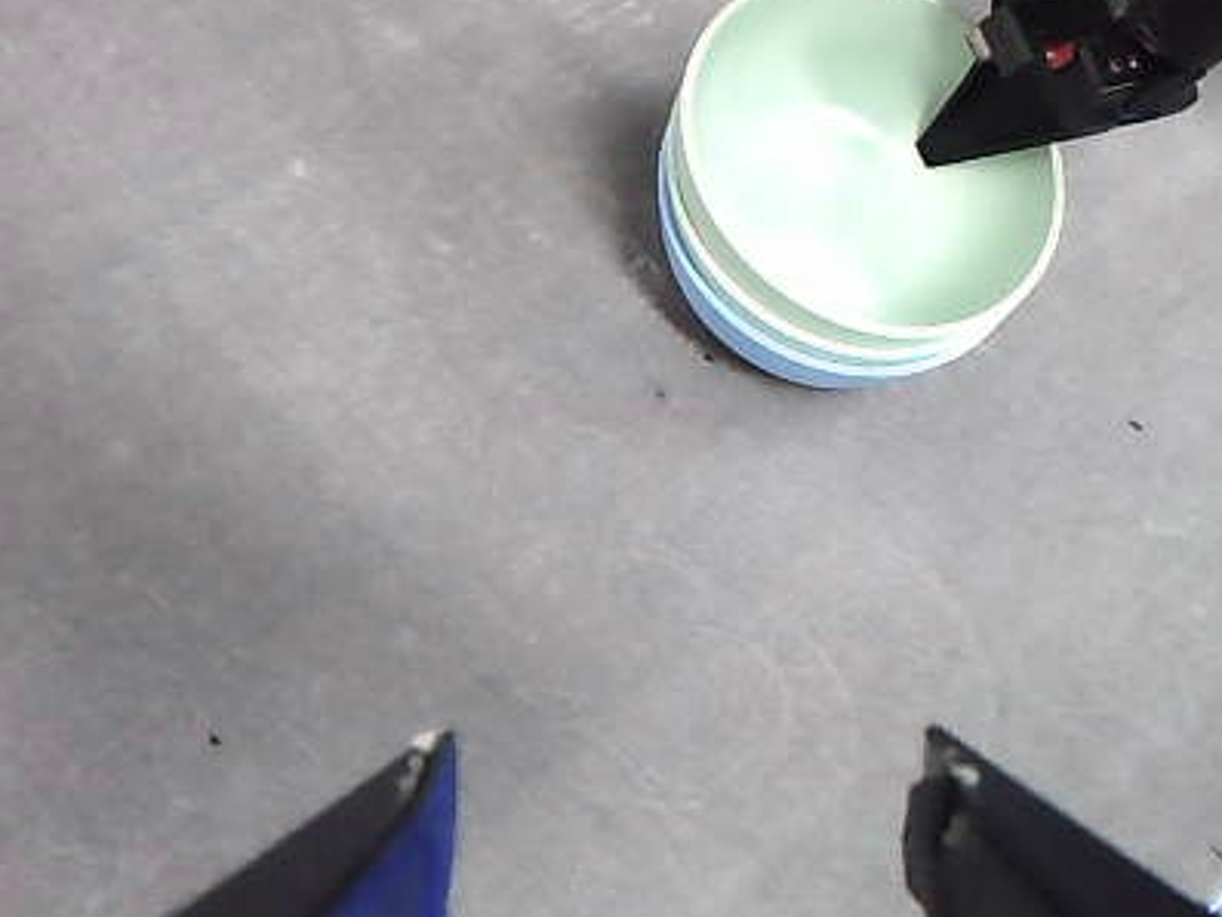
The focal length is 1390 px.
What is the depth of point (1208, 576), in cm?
51.2
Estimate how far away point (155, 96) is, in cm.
53.2
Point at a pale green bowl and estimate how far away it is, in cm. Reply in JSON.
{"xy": [820, 78], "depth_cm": 52.0}
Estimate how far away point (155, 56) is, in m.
0.539
